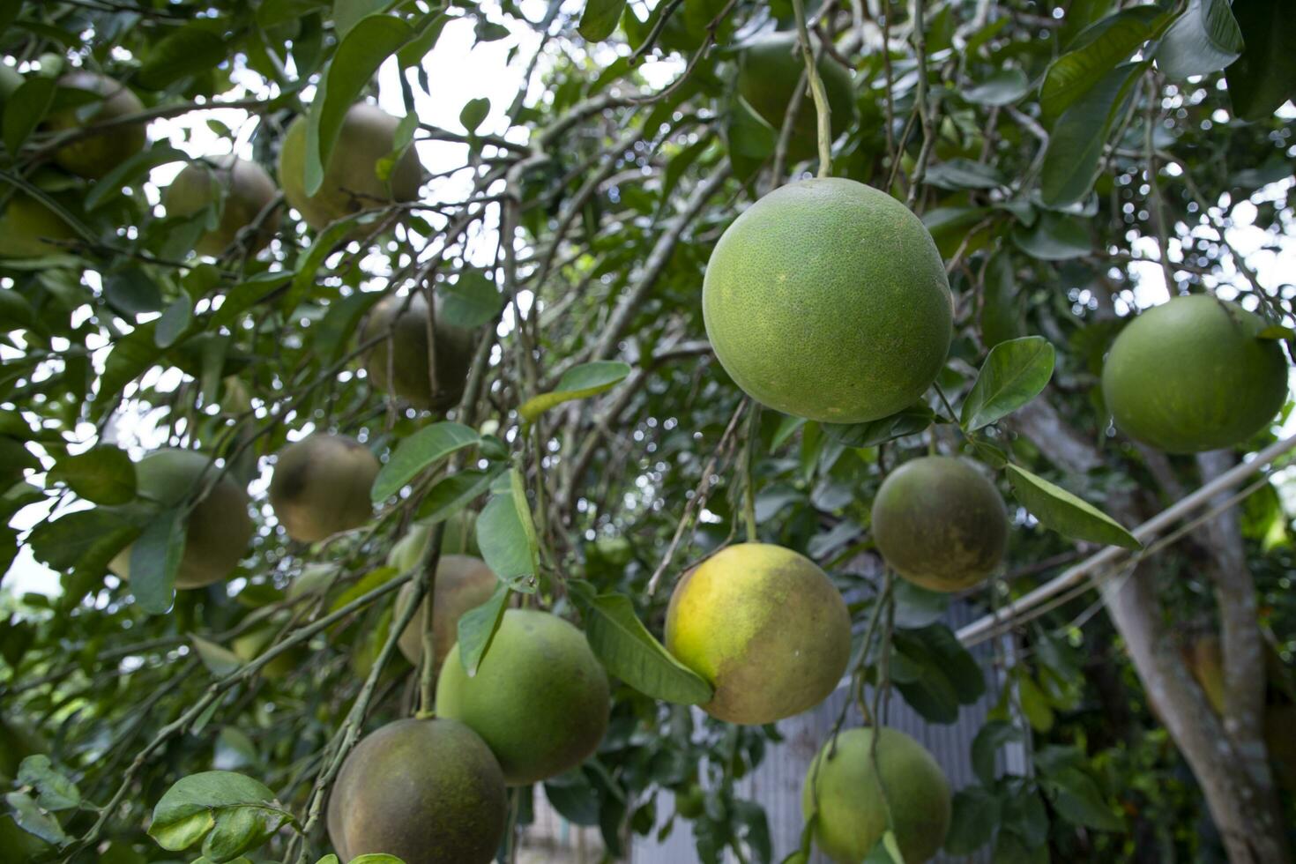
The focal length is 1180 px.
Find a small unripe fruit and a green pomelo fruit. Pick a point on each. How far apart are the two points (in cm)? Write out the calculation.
Small unripe fruit: pixel (323, 486), depth ≈ 109.1 cm
Green pomelo fruit: pixel (830, 303), depth ≈ 61.8 cm
Difference across the image ≈ 41.2 cm
Depth difference = 109.1 - 61.8 = 47.3 cm
Total distance = √(difference across the image² + depth difference²) = √(41.2² + 47.3²) = 62.7 cm
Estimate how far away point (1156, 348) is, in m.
0.921
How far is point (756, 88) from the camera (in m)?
1.120
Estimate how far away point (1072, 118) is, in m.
0.906
